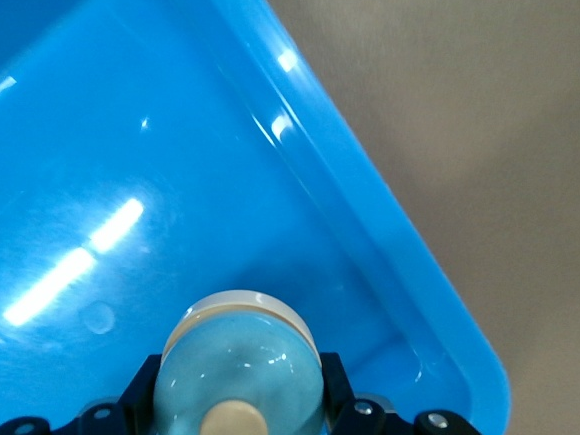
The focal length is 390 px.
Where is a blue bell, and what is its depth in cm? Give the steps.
Location: (237, 371)
Edge pixels: (156, 378), (322, 378)
Apparent size = 322 - 156 = 166 px
True size: about 5.3 cm
Distance from the camera = focal length * true size / apparent size = 390 * 5.3 / 166 = 12.5 cm
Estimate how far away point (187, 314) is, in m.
0.142
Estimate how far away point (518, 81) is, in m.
0.154
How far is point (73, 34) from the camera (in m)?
0.158
